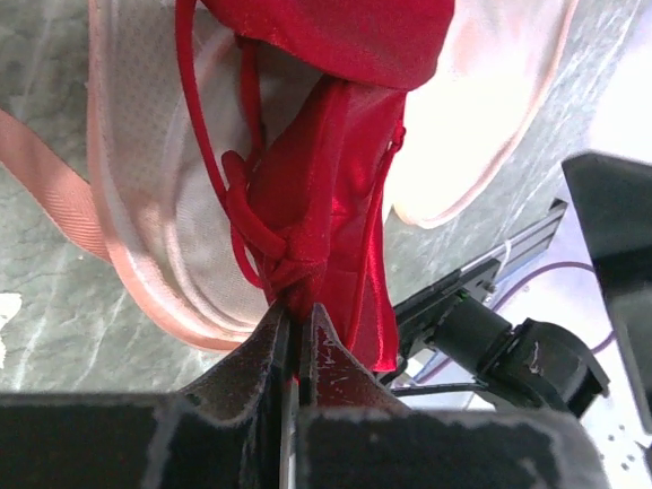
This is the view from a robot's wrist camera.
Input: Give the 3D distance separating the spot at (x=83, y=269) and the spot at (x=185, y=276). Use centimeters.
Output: Around 4.3 centimetres.
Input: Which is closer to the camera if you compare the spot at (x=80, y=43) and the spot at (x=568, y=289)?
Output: Looks like the spot at (x=80, y=43).
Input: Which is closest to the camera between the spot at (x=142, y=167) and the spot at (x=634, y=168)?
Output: The spot at (x=142, y=167), by the look of it.
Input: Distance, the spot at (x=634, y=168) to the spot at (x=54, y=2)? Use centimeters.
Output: Somewhere around 22.0 centimetres.
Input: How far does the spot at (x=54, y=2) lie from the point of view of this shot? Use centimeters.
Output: Maybe 13.6 centimetres.
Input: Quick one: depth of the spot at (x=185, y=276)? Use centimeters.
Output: Roughly 17.6 centimetres from the viewpoint.
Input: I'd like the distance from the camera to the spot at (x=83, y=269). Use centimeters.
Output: Approximately 18.5 centimetres.
